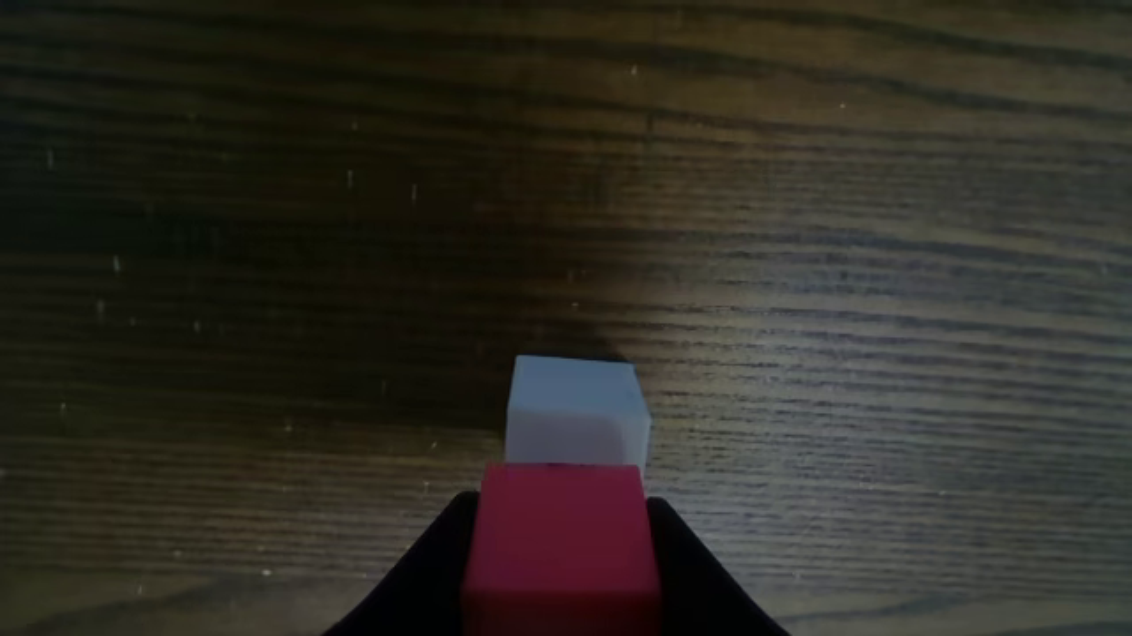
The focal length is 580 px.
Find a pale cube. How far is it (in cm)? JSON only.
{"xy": [579, 410], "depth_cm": 10.6}
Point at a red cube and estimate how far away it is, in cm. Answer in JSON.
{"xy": [558, 548], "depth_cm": 7.9}
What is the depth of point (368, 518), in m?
0.137
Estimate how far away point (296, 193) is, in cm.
11.7
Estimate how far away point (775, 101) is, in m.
0.112
